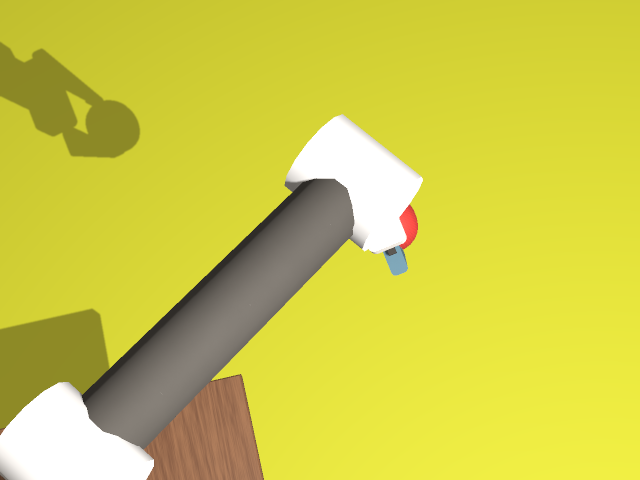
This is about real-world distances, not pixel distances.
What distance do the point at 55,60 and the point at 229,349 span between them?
190.3 centimetres

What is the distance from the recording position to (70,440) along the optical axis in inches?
29.21

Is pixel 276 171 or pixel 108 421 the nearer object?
pixel 108 421

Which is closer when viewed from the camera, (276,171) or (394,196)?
(394,196)

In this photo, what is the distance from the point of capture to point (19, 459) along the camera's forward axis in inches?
29.20

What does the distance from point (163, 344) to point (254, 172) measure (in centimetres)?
171.3

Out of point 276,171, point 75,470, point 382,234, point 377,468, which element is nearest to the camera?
point 75,470

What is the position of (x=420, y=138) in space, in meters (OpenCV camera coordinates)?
(0.227, -0.229, 2.511)

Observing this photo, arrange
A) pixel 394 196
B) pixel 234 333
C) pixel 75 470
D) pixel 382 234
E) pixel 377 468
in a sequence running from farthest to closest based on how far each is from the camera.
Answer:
pixel 377 468, pixel 382 234, pixel 394 196, pixel 234 333, pixel 75 470

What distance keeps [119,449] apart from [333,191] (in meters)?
0.259

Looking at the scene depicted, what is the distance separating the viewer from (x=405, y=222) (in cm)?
116.2

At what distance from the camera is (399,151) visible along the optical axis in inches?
98.54

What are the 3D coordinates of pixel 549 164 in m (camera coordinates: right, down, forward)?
(0.514, -0.169, 2.493)

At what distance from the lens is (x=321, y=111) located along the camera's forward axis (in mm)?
2531

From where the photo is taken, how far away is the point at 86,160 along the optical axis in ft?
8.201

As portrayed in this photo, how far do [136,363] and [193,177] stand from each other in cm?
172.4

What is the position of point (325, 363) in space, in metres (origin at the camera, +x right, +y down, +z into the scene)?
(0.012, 0.263, 2.369)

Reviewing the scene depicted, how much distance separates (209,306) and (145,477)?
5.10 inches

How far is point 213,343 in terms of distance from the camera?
802 millimetres

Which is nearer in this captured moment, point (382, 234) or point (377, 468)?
point (382, 234)

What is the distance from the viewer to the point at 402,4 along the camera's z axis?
2.606m

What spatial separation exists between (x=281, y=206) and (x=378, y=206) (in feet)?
0.248

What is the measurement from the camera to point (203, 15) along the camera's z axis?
8.529 ft
